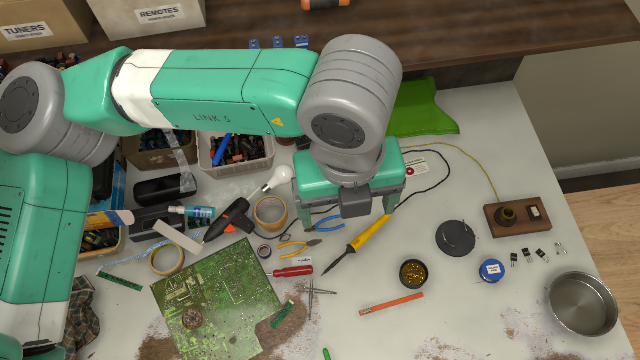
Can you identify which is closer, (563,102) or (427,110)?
(427,110)

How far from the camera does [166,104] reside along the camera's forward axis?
1.367 feet

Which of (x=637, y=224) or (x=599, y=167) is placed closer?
(x=637, y=224)

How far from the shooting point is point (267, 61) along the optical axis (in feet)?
1.255

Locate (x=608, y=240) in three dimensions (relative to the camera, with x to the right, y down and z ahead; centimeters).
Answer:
(83.5, 17.5, 132.2)

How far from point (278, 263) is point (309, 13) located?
604 mm

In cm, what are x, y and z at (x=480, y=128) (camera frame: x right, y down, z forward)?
(47.0, -15.1, 133.8)

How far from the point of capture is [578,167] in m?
2.018

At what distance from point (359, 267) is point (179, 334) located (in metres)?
0.451

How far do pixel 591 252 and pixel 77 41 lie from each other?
1414 millimetres

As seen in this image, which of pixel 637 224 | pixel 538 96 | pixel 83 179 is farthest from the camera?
pixel 538 96

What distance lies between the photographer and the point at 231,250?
110.2cm

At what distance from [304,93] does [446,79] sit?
1.113 metres

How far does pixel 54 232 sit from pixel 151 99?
18.7cm

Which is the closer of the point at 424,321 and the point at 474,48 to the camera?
the point at 474,48

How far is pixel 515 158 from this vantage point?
1284mm

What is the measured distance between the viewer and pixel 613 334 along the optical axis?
104.8 cm

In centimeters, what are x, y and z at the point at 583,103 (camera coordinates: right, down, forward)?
(92.4, -26.8, 160.2)

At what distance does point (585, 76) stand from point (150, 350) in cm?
150.4

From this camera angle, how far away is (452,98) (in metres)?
1.396

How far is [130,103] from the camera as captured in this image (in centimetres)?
43.6

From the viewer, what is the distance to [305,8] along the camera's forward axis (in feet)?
3.093

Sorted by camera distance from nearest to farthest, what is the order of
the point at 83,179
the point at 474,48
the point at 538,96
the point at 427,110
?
the point at 83,179 < the point at 474,48 < the point at 427,110 < the point at 538,96
